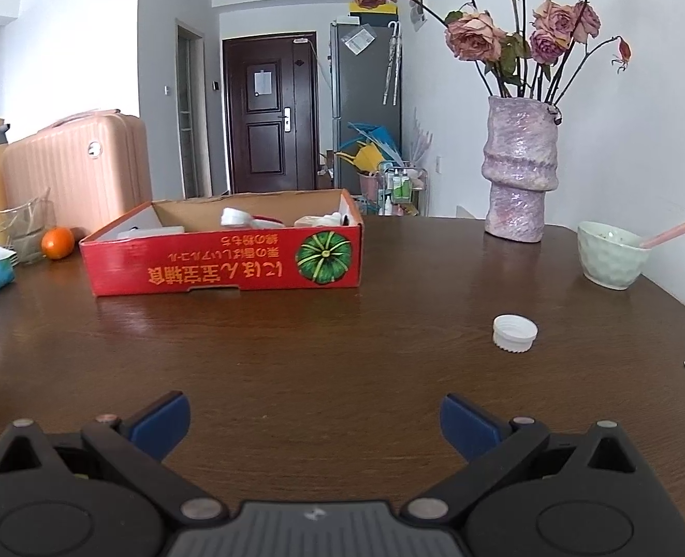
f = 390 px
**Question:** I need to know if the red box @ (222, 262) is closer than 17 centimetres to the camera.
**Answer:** no

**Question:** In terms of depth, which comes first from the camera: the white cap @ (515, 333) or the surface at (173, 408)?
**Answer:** surface at (173, 408)

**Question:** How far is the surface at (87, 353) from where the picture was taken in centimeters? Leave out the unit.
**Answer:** 29.3

